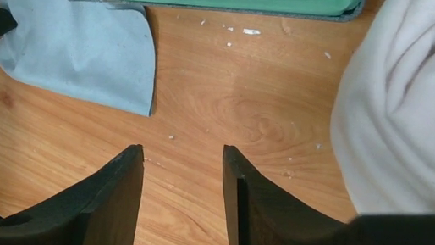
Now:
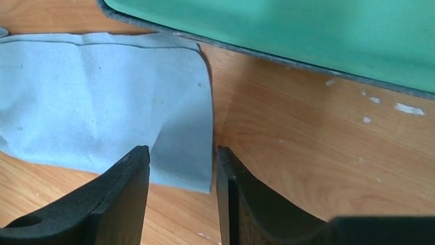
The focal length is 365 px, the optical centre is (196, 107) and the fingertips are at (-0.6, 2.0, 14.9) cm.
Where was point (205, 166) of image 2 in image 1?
[148, 96]
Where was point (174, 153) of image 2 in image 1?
[129, 86]
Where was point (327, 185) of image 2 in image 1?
[215, 98]
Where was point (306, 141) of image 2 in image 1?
[197, 67]
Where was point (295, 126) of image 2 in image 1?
[190, 58]
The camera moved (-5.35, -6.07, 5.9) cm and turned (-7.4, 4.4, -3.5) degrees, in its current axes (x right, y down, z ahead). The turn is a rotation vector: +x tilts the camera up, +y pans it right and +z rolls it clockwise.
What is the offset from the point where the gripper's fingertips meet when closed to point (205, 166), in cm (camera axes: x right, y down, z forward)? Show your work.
Same point in image 1: (148, 96)
Lens distortion: small
With the camera's turn undone = (148, 96) rotated by (7.4, -4.4, 3.5) degrees = (121, 44)
Shift in y = 44 - 166 = -122 px
Pixels from centre = 44 - 107 = -63 px
Depth = (focal length * move down - pixels from centre * move ahead) / shift = (365 * (-6.07) - (-63) * 5.9) / (-122) = (-2215.55 - (-371.7)) / (-122) = -1843.85 / (-122) = 15.1 cm
Right of the camera = (x - centre x) * depth / focal length = (205 - 196) * 15.1 / 365 = 0.4 cm
Down from the camera = (y - centre y) * depth / focal length = (166 - 107) * 15.1 / 365 = 2.4 cm
Offset = (right, down, depth) - fingertips = (0.4, 2.4, 15.1) - (-0.6, 2.0, 14.9) = (1.0, 0.4, 0.2) cm
Between the fingers? yes
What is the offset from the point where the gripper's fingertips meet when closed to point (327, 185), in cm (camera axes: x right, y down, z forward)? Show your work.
Same point in image 1: (215, 98)
Lens distortion: small
With the camera's turn undone = (215, 98) rotated by (7.4, -4.4, 3.5) degrees = (189, 51)
Shift in x = 189 - 327 = -138 px
Pixels from centre = 189 - 196 = -7 px
Depth = (focal length * move right - pixels from centre * move ahead) / shift = (365 * (-5.35) - (-7) * 5.9) / (-138) = (-1952.75 - (-41.3)) / (-138) = -1911.45 / (-138) = 13.9 cm
Right of the camera = (x - centre x) * depth / focal length = (327 - 196) * 13.9 / 365 = 5.0 cm
Down from the camera = (y - centre y) * depth / focal length = (185 - 107) * 13.9 / 365 = 3.0 cm
Offset = (right, down, depth) - fingertips = (5.0, 3.0, 13.9) - (-0.6, 2.0, 14.9) = (5.6, 1.0, -1.0) cm
Between the fingers? no
